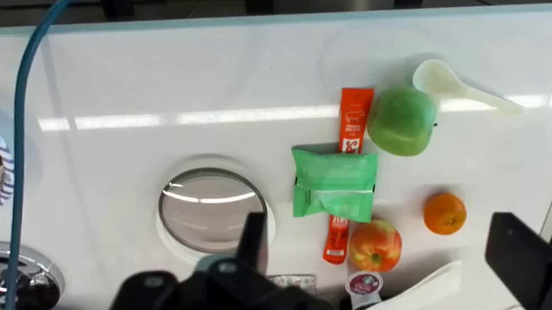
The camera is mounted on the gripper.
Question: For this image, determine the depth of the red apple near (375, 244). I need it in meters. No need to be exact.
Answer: 0.54 meters from the camera.

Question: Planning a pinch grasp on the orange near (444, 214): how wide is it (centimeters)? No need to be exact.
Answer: 5 centimeters

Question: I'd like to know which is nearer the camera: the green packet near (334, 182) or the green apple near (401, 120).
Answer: The green apple is in front.

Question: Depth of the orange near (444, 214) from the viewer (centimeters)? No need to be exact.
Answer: Looks like 52 centimeters.

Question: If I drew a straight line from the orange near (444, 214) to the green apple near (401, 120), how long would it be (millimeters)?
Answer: I get 155 millimeters.

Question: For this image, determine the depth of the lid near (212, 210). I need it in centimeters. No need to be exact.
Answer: The lid near (212, 210) sits about 53 centimeters away.

